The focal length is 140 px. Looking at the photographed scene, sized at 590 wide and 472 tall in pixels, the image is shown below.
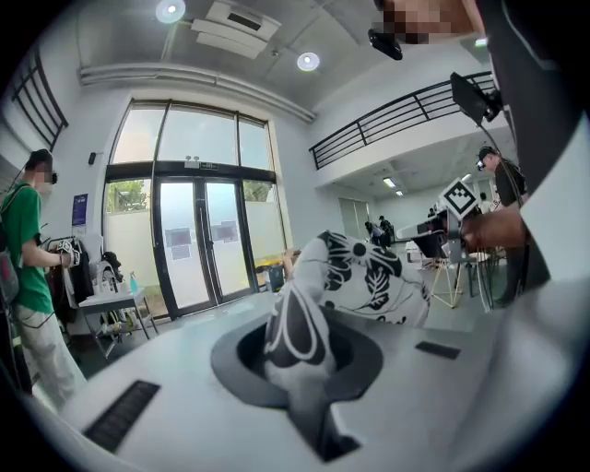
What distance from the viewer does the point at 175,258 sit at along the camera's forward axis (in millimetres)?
1853

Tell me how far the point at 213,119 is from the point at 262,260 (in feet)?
11.24

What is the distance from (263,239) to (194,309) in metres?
1.87

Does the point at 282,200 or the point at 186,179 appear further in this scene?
the point at 282,200

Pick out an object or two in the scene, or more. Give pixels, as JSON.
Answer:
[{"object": "cushion", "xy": [355, 276]}]

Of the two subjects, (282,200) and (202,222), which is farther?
(282,200)

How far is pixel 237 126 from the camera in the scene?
2.70 metres

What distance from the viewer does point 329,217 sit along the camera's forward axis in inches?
161.53

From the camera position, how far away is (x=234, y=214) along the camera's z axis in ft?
8.50

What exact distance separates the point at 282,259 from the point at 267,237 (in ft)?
1.97

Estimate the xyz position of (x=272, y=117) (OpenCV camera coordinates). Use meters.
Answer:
(-0.555, -3.211, 3.068)

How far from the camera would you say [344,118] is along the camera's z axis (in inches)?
115.05

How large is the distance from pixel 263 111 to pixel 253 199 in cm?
250.1

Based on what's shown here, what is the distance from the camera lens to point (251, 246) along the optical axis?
8.895 feet

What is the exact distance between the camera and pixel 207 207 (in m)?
2.26

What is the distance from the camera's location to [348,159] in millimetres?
2953

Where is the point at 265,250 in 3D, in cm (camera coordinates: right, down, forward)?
(-58.4, 30.5, 295.9)

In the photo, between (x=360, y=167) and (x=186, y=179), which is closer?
(x=186, y=179)
